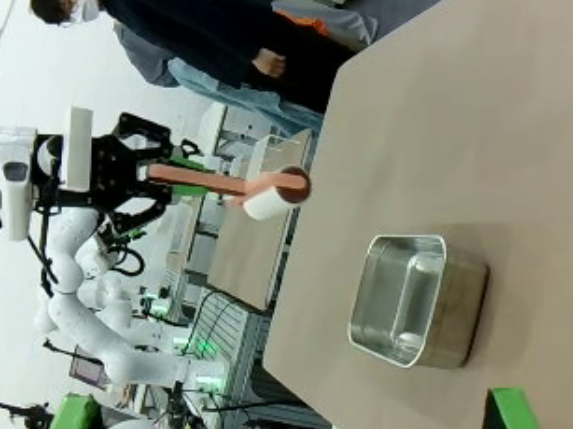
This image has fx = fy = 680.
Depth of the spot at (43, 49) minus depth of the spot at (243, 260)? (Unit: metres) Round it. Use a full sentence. Compared with the spot at (243, 260), the spot at (43, 49) is farther from the lens by 1.4 m.
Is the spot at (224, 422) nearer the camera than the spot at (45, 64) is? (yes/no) yes
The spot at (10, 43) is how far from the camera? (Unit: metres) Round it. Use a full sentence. The camera sees the spot at (10, 43) at a depth of 3.8 m.
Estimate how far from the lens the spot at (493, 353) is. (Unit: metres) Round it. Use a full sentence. The range from the camera to the spot at (493, 353) is 0.6 m.
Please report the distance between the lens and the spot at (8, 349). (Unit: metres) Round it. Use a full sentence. The spot at (8, 349) has a depth from the camera of 3.9 m.
